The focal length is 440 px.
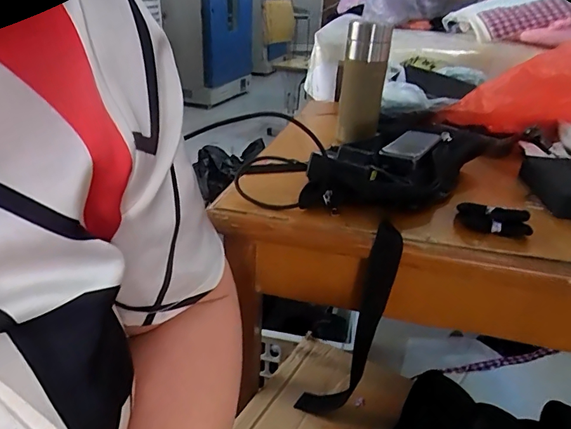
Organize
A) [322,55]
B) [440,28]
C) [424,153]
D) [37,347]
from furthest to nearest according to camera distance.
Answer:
[440,28], [322,55], [424,153], [37,347]

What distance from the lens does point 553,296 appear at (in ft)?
1.486

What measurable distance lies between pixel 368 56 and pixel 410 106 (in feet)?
0.629

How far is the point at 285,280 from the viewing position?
0.542 meters

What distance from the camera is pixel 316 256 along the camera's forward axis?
19.84 inches

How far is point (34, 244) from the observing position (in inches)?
6.26

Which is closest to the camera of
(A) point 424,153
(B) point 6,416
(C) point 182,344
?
(B) point 6,416

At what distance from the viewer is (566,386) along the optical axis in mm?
844

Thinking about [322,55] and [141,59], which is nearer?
[141,59]

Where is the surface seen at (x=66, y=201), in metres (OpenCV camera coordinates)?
(-0.078, -0.005, 0.159)

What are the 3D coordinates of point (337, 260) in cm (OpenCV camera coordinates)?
(5.8, 5.2, 50.1)

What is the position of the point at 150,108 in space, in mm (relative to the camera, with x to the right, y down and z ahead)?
(-62, -49, 205)

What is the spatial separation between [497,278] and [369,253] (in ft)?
0.428

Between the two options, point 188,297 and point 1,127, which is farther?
point 188,297

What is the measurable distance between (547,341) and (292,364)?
35.6cm

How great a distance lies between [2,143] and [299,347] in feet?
2.077

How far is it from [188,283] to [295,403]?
404mm

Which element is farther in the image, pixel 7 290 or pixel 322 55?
pixel 322 55

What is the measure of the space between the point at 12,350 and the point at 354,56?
2.113 ft

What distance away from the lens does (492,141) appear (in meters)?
0.713

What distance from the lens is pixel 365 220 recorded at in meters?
0.491

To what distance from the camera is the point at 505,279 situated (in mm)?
452

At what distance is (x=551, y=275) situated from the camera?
0.443 metres
